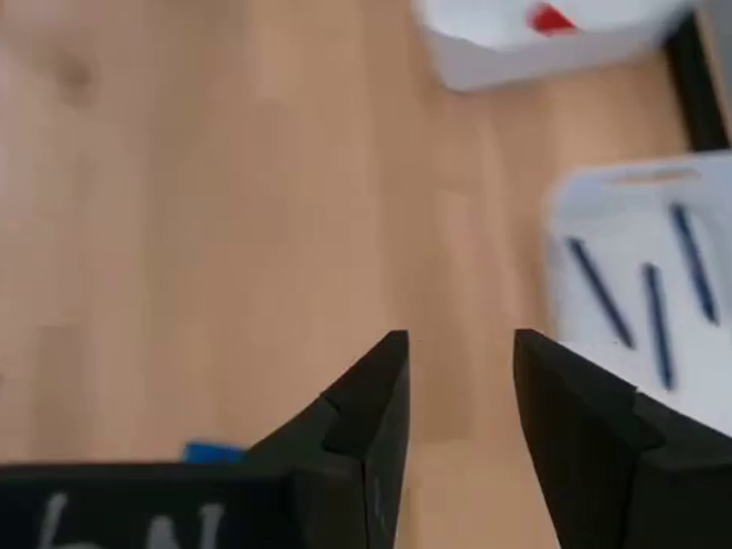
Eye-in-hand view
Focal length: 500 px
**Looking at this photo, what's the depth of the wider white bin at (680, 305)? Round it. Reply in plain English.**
Maybe 35 centimeters.

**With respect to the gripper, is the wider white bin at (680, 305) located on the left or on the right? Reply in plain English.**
Looks like right.

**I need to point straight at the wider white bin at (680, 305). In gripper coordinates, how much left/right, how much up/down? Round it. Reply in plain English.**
It's 17 centimeters right and 9 centimeters down in the gripper's frame.

